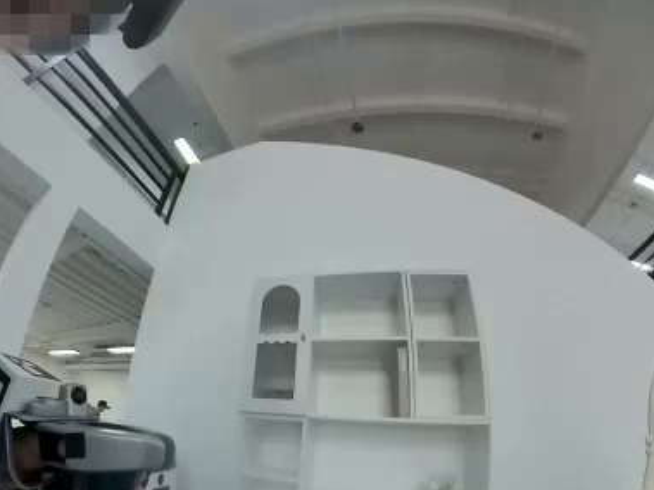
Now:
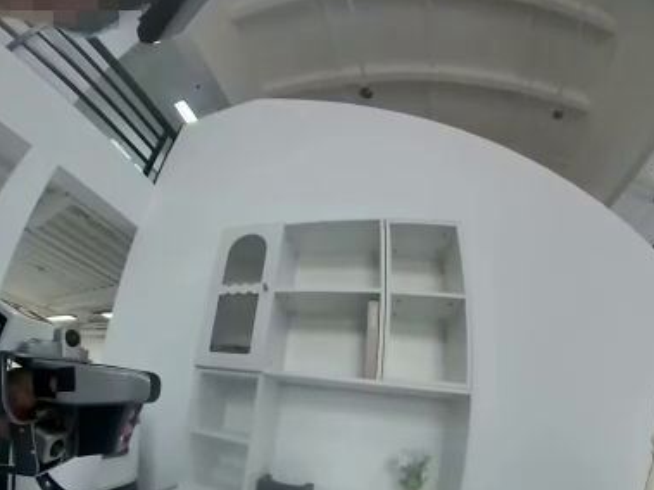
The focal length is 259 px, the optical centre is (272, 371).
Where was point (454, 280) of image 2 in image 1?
[466, 321]
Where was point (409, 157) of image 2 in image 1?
[415, 203]
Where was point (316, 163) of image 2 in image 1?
[329, 209]
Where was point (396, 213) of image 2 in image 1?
[414, 264]
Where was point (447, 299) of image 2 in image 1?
[464, 342]
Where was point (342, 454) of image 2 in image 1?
[377, 484]
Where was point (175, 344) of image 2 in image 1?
[213, 390]
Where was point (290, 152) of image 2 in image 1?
[303, 198]
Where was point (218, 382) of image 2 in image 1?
[261, 426]
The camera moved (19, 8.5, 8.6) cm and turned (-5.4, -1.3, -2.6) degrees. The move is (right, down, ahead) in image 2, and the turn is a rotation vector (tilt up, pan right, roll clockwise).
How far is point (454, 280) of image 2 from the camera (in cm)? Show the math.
Same point in image 1: (466, 321)
Lens distortion: too large to triangulate
Depth ≈ 85.1 cm
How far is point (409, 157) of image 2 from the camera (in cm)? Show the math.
Same point in image 1: (415, 203)
Lens distortion: too large to triangulate
Depth ≈ 113.0 cm
